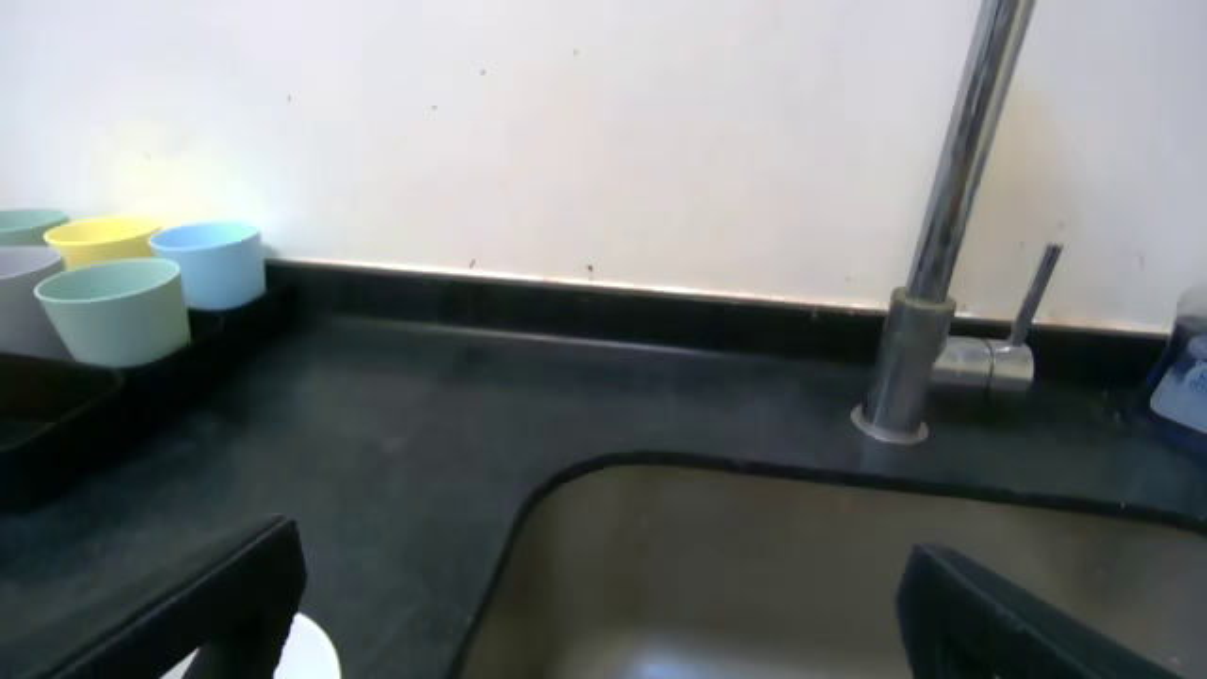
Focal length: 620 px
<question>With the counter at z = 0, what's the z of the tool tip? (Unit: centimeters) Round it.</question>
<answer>16 cm</answer>
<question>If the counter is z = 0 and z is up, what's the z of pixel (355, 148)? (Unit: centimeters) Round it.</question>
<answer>14 cm</answer>
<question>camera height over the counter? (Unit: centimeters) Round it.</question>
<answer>24 cm</answer>
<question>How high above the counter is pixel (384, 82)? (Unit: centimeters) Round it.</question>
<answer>19 cm</answer>
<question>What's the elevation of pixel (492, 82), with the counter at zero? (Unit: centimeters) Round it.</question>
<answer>19 cm</answer>
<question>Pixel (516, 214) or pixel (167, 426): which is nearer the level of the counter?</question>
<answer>pixel (167, 426)</answer>
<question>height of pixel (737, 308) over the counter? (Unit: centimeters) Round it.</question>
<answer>4 cm</answer>
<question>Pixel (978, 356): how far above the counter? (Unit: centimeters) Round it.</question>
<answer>6 cm</answer>
